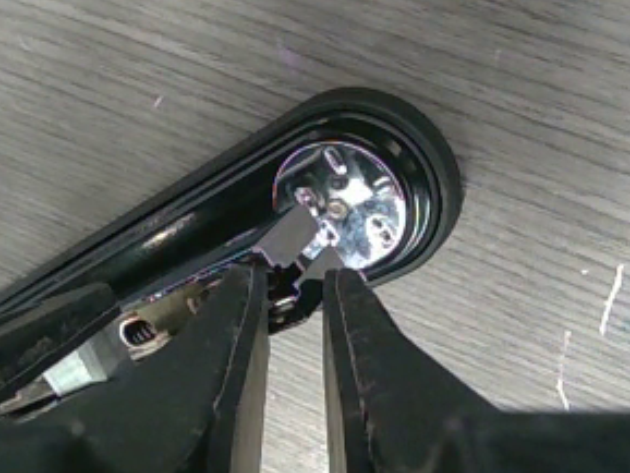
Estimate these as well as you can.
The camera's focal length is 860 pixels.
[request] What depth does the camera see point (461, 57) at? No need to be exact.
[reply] ~16cm
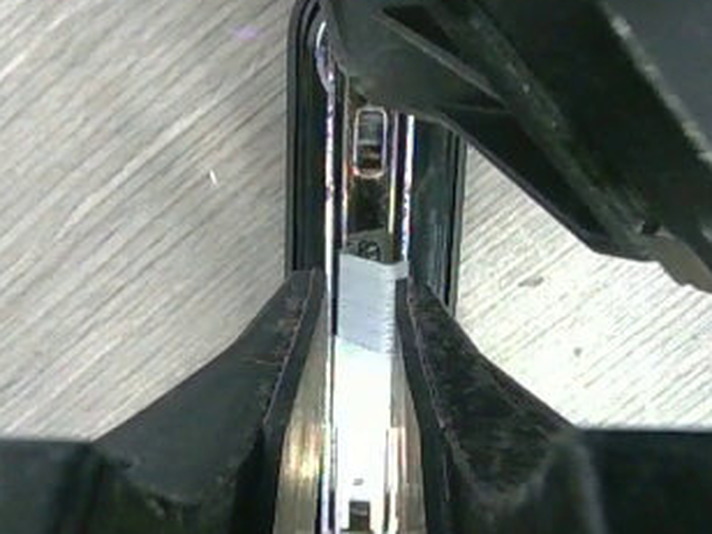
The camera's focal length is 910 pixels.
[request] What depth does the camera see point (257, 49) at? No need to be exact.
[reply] ~20cm
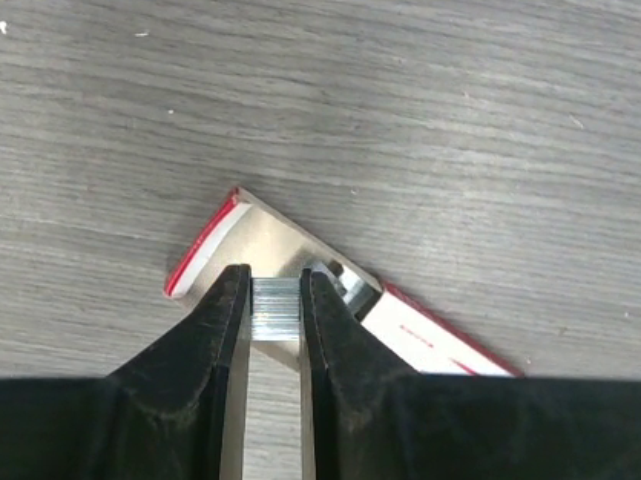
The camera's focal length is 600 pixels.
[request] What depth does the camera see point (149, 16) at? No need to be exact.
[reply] ~16cm
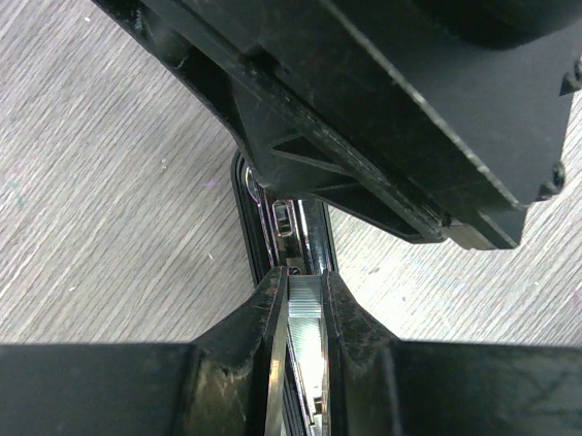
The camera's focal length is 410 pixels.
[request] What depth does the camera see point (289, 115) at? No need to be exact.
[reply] ~6cm
